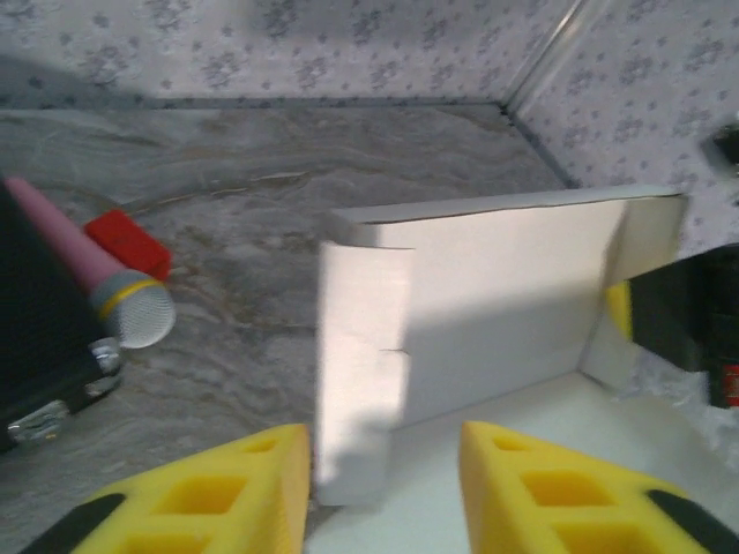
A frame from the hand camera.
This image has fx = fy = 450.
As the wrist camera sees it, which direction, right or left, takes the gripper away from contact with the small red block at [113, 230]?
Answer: Right.
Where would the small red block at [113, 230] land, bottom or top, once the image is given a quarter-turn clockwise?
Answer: Top.
